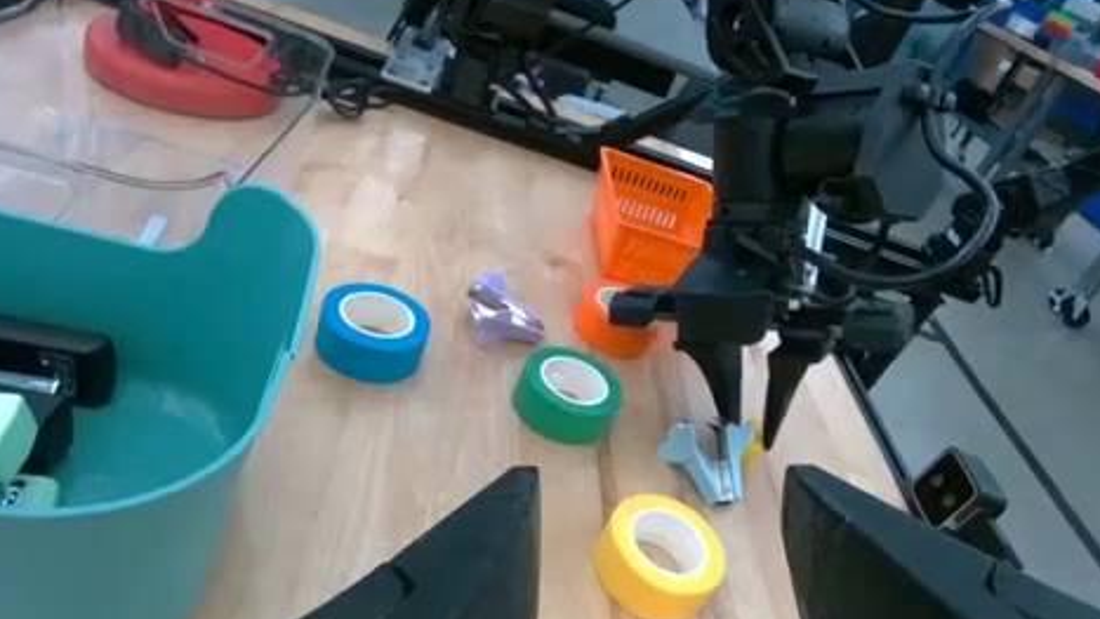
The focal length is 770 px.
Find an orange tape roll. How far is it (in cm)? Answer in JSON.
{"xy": [615, 340], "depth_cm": 53.2}
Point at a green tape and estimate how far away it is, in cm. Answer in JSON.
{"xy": [568, 394], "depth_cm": 44.4}
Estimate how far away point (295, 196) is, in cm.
54.7
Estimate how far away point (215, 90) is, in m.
0.58
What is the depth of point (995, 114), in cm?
505.9
